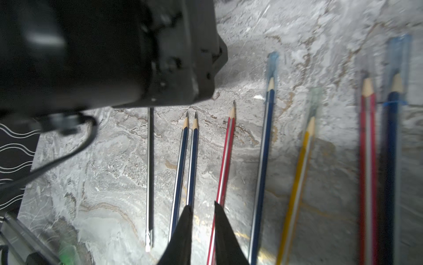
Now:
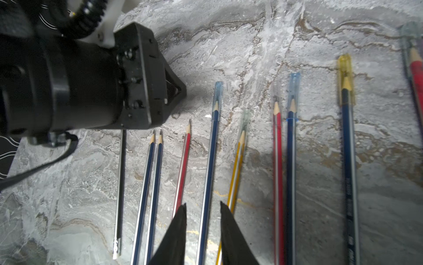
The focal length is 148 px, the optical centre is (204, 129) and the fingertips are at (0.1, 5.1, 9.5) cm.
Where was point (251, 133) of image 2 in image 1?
[323, 120]
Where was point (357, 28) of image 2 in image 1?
out of view
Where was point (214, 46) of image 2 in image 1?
[264, 6]
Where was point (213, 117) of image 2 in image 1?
[268, 99]
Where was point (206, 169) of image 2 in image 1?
[258, 163]
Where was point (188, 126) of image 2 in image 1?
[232, 109]
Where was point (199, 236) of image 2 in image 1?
[250, 241]
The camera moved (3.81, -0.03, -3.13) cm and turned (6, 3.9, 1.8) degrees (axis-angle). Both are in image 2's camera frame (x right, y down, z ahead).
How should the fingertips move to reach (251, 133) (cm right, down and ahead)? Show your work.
Same point in image 1: (323, 120)
Lens distortion: small
Without the rotation = (323, 120) rotated by (-6, -3.9, -1.8) degrees = (307, 132)
Parallax in x = 307 - 251 = 56 px
Pixels from centre = 307 - 204 = 103 px
Depth = (focal length · move right - pixels from centre · move ahead) / parallax = (148 · 3.81 - 103 · (-3.13)) / 56 = (563.88 - (-322.39)) / 56 = 886.27 / 56 = 15.8 cm
Right of the camera = (x - centre x) · depth / focal length = (251 - 204) · 15.8 / 148 = 5.0 cm
Down from the camera = (y - centre y) · depth / focal length = (133 - 129) · 15.8 / 148 = 0.4 cm
From the fingertips = (right, down, depth) - fingertips = (5.0, 0.4, 15.8) - (0.1, 5.1, 9.5) = (4.9, -4.7, 6.3) cm
Between the fingers? no
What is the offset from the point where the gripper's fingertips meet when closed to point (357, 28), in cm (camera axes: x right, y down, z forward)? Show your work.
Same point in image 1: out of view, so can't triangulate
Estimated depth ≈ 14.5 cm
Right of the camera ≈ 15.0 cm
Down from the camera ≈ -9.3 cm
From the fingertips = (right, down, depth) - fingertips = (15.0, -9.3, 14.5) - (0.1, 5.1, 9.5) = (14.9, -14.4, 5.0) cm
Between the fingers? no
